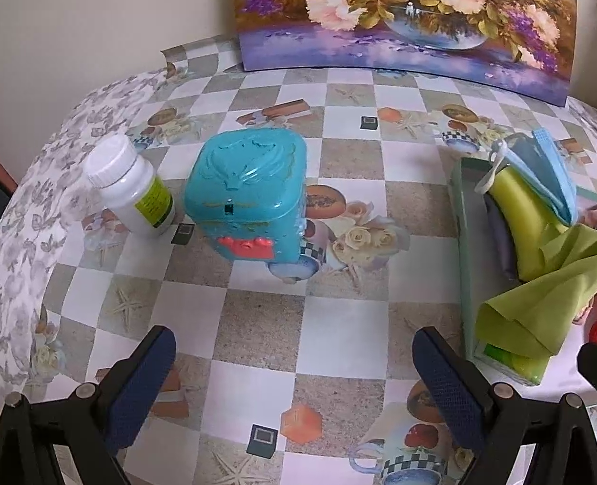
Where along the depth axis is the teal box at x=251, y=201, counting from the camera? Answer in a sentence. Answer: Its depth is about 17.4 centimetres.
What's the camera's distance to the spot at pixel x=325, y=323? Answer in a sentence. Answer: The camera is 21.6 centimetres from the spot at pixel x=325, y=323.
So how far away from us is the spot at pixel x=286, y=16 in this picture? Answer in a sentence. Answer: I'd say 34.6 centimetres.
Please report the distance between the lens and the spot at pixel x=157, y=235. Tell me briefly. Answer: Around 27.0 centimetres.
depth check: the spot at pixel x=75, y=117 vs the spot at pixel x=251, y=438, which is farther
Answer in a sentence. Answer: The spot at pixel x=75, y=117 lies farther out.
